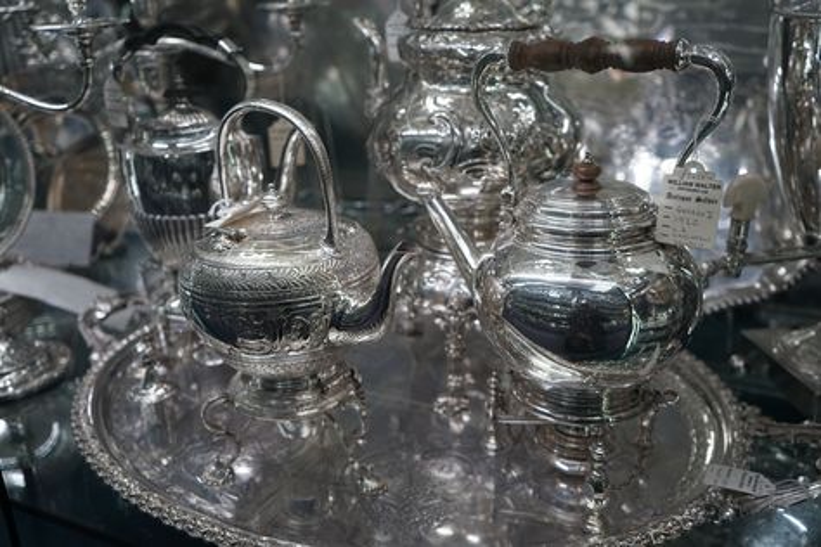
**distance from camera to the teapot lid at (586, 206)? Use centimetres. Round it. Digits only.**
80

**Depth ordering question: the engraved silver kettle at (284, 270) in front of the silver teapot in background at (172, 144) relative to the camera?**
Yes.

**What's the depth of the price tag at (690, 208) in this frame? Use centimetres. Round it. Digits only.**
82

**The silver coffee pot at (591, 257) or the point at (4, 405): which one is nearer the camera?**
silver coffee pot at (591, 257)

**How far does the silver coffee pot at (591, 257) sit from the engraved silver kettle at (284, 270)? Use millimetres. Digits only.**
211

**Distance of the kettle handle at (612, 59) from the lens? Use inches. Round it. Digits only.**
32

